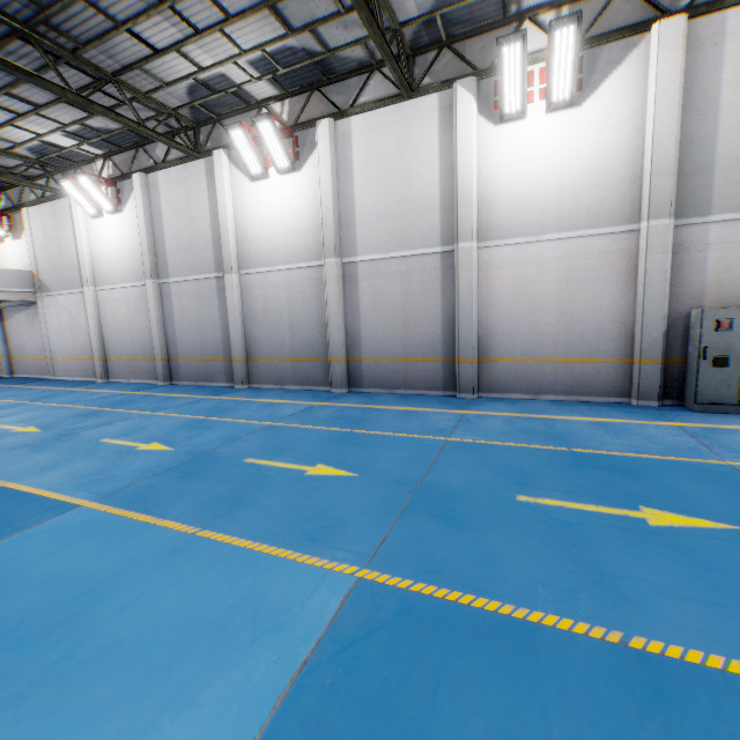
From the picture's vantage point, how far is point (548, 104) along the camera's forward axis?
336 inches

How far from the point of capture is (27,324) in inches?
737

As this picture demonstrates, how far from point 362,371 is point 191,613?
8873mm

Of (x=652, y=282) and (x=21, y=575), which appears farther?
(x=652, y=282)

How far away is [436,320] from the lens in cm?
1041

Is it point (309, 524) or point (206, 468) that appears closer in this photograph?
point (309, 524)

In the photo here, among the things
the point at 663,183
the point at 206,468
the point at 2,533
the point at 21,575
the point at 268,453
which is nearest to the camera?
the point at 21,575

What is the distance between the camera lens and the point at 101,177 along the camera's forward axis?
46.1 ft

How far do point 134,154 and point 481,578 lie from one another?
17.6 m

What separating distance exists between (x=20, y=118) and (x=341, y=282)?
11702 millimetres

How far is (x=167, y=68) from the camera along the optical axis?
999 cm

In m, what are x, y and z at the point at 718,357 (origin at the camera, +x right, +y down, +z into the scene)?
(7.13, -0.25, 7.57)

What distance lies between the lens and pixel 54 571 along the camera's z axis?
3.54 meters

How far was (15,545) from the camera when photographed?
13.2 ft

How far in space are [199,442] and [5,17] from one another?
1017cm

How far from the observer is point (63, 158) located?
48.6ft

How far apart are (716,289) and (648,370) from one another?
6.95 ft

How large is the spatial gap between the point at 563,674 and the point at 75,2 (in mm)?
13462

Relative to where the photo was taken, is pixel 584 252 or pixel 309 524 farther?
pixel 584 252

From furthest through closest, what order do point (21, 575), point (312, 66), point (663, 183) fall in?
point (312, 66), point (663, 183), point (21, 575)

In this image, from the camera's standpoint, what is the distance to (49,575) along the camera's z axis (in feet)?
11.5

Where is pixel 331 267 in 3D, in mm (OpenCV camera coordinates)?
(-1172, -3096, 11195)

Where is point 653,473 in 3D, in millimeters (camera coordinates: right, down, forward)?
(3899, 1421, 5082)
